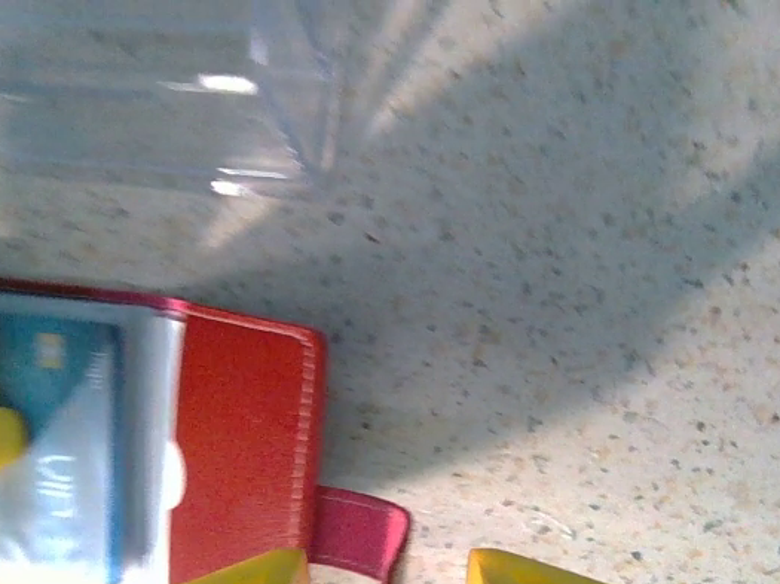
Is the gripper currently left of the card holder located at 229,494?
A. Yes
B. No
B

From the card holder located at 229,494 to the small stitched strap located at 361,531: what is the 3D move in camera-relative left/right, up/down and forward/back?
A. right by 4 cm, down by 1 cm and back by 0 cm
B. left by 4 cm, down by 1 cm and back by 0 cm
A

